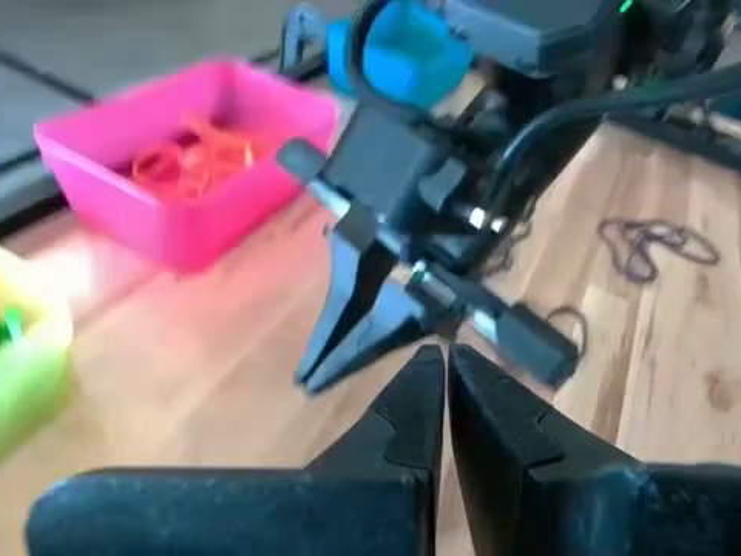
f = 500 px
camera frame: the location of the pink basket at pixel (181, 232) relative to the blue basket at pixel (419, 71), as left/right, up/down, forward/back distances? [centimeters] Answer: 15.2 centimeters left; 18.4 centimeters down; 20.4 centimeters back
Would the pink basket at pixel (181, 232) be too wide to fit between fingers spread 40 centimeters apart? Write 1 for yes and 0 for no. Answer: 0
